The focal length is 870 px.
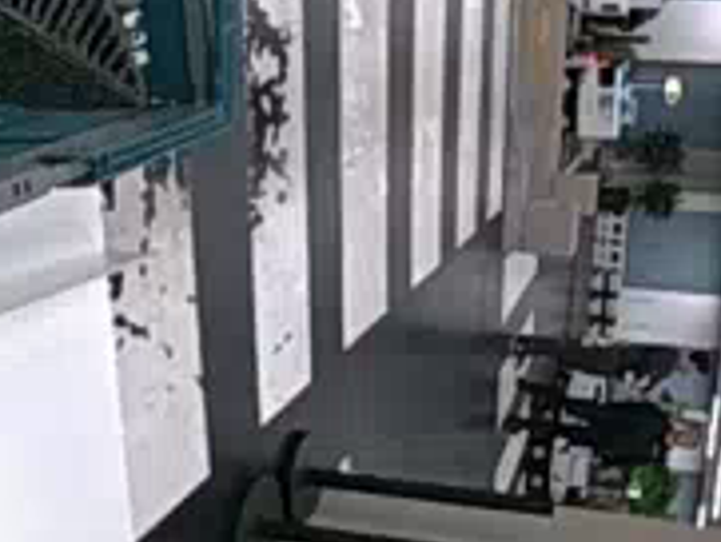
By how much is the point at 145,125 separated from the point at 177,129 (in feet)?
0.044

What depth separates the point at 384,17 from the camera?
3.468m

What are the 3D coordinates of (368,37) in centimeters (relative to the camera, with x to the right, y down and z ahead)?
(4.1, -86.8, 332.0)

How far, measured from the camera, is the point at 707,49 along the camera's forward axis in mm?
12172

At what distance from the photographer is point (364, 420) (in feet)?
11.971

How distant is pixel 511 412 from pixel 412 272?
395.2 centimetres

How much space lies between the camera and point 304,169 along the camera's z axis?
9.347 feet

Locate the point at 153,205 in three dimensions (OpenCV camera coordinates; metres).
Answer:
(-0.463, -0.145, 2.043)

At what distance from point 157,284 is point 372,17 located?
168.2 centimetres

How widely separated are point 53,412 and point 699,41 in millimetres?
13142

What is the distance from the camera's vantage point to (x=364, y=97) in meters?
3.340

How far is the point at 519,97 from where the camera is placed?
6.571 m

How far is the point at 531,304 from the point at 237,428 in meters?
6.226

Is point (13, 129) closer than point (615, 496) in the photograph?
Yes

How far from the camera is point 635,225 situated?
12.773 metres

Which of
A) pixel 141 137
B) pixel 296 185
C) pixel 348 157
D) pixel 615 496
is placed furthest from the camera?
pixel 615 496

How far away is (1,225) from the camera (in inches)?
21.92

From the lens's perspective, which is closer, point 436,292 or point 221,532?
point 221,532

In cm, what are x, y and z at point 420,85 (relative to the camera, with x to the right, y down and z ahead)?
(28.5, -84.3, 402.3)

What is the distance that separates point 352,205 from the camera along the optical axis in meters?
3.306

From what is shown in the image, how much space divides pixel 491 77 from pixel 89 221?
206.15 inches

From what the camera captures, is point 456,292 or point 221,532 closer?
point 221,532

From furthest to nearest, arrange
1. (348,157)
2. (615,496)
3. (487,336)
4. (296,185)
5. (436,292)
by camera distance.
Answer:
(615,496) > (487,336) > (436,292) > (348,157) > (296,185)
